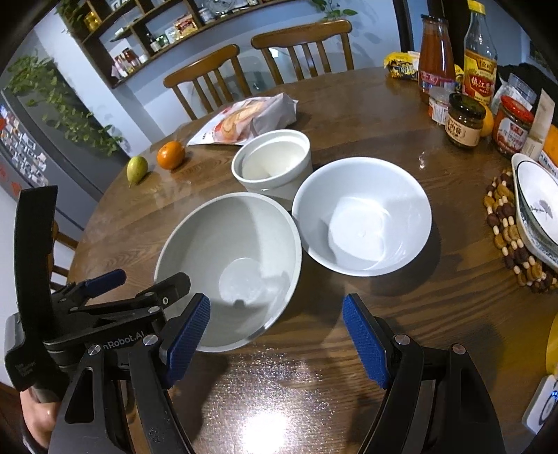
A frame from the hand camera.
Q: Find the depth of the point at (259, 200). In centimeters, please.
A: 19.0
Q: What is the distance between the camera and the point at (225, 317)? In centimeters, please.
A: 19.1
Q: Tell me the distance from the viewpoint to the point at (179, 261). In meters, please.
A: 0.207
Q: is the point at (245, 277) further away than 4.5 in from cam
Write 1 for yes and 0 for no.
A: 1
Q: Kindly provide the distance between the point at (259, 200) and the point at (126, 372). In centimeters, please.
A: 16.5
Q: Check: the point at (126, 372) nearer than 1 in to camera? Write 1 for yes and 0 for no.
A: 0
